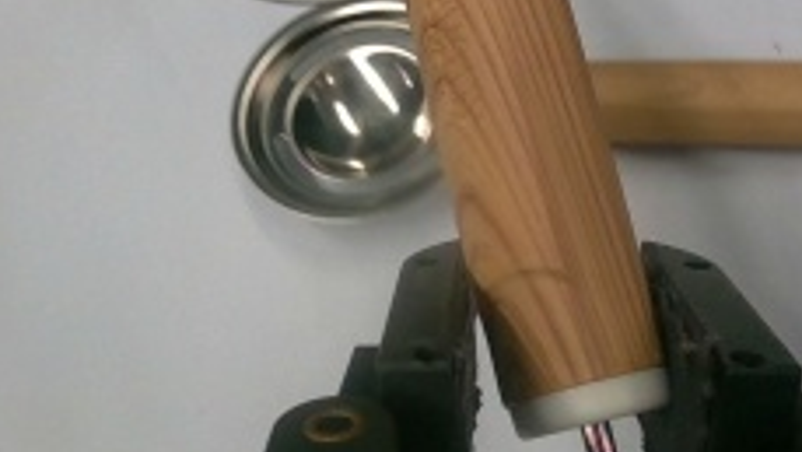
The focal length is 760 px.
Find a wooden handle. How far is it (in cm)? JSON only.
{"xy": [523, 148], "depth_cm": 9.6}
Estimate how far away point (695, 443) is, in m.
0.079
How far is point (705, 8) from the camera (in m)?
0.217
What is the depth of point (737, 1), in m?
0.216
